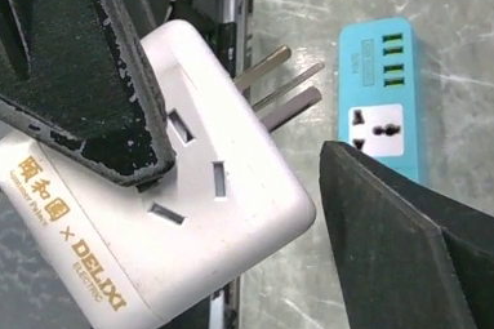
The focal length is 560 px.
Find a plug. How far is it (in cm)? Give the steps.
Location: (147, 247)
Endpoints: (43, 255), (255, 114)
Span in the image = √((255 − 43)² + (255 − 114)²) = 255 px
Actual span ≈ 5.8 cm
Distance = focal length × actual span / span in the image = 560 × 5.8 / 255 = 12.7 cm
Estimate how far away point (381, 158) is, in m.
0.350
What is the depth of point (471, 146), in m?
0.352
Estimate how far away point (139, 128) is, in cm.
11.9
